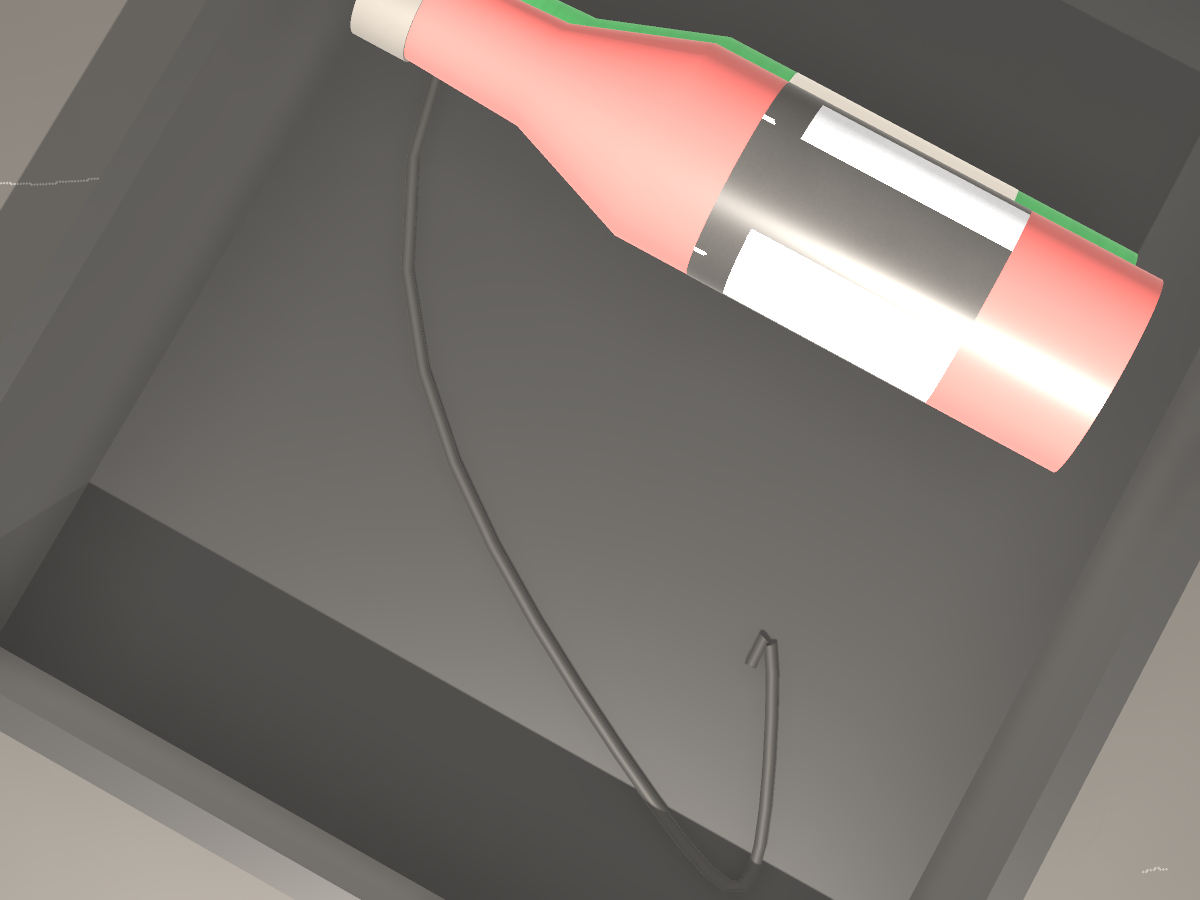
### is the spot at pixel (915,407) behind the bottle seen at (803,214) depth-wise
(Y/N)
Y.

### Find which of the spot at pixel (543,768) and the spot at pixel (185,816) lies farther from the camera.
The spot at pixel (543,768).

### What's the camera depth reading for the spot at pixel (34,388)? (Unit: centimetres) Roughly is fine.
60 cm.

